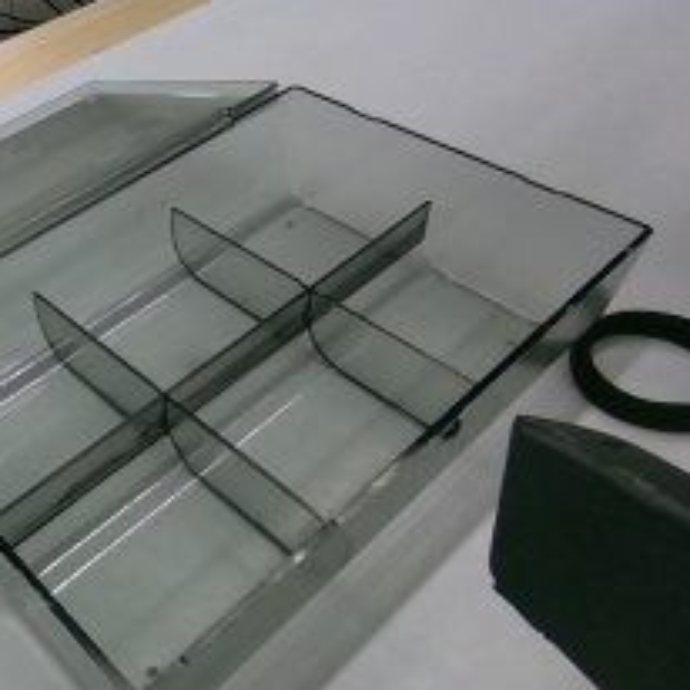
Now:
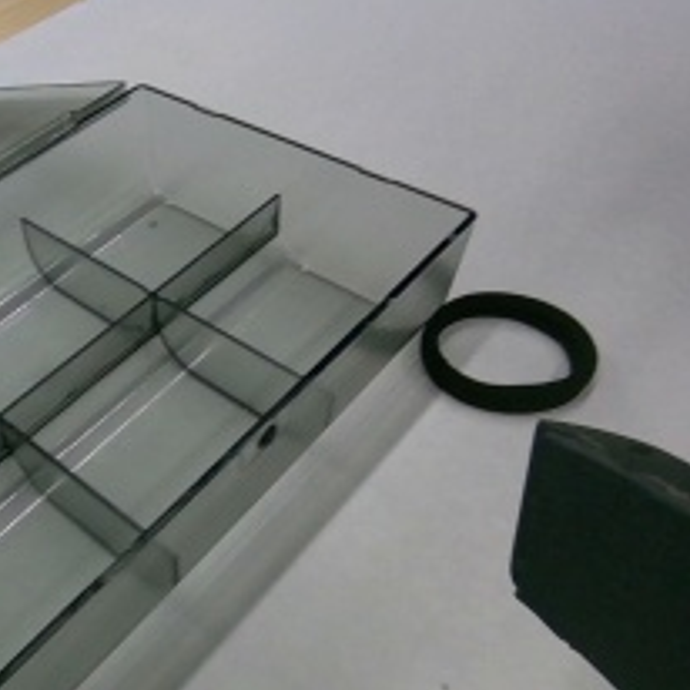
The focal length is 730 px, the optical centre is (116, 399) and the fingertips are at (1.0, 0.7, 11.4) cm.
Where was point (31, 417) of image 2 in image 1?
[190, 399]
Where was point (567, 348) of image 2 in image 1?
out of view
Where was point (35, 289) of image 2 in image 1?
[176, 279]
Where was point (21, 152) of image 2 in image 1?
[178, 145]
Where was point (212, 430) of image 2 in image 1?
[360, 425]
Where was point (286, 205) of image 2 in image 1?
[435, 212]
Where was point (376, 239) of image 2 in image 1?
[532, 250]
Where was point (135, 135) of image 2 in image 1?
[281, 135]
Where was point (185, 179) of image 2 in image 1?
[328, 181]
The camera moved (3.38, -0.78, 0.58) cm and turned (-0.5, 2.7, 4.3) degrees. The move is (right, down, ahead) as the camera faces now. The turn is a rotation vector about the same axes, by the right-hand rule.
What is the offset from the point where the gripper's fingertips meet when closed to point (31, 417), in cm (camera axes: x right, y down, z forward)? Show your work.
Match in image 1: (190, 399)
Lens distortion: small
Corrected for the turn = (190, 399) rotated by (0.5, -2.7, -4.3) degrees = (155, 388)
Shift in x = 155 - 31 = 124 px
Pixels from centre = 155 - 116 = 39 px
Depth = (focal length × move right - pixels from centre × move ahead) / shift = (730 × 3.38 - 39 × 0.58) / 124 = (2467.4 - 22.62) / 124 = 2444.78 / 124 = 19.7 cm
Right of the camera = (x - centre x) × depth / focal length = (31 - 116) × 19.7 / 730 = -2.3 cm
Down from the camera = (y - centre y) × depth / focal length = (417 - 399) × 19.7 / 730 = 0.5 cm
From the fingertips = (right, down, depth) - fingertips = (-2.3, 0.5, 19.7) - (1.0, 0.7, 11.4) = (-3.3, -0.2, 8.3) cm
Between the fingers? no
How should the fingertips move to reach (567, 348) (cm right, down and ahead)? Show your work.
Match in image 1: out of view, so can't triangulate
Depth ≈ 21.2 cm
Right of the camera = (x - centre x) × depth / focal length = (567 - 116) × 21.2 / 730 = 13.1 cm
Down from the camera = (y - centre y) × depth / focal length = (348 - 399) × 21.2 / 730 = -1.5 cm
From the fingertips = (right, down, depth) - fingertips = (13.1, -1.5, 21.2) - (1.0, 0.7, 11.4) = (12.1, -2.2, 9.8) cm
Between the fingers? no
